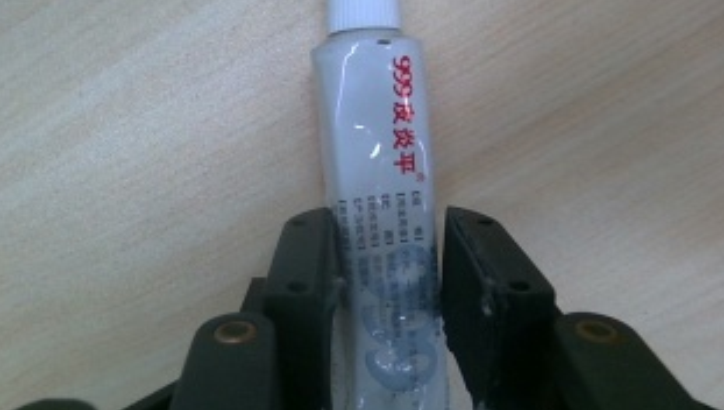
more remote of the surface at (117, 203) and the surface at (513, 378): The surface at (117, 203)
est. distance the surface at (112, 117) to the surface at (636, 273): 126 mm
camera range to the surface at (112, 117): 106 mm
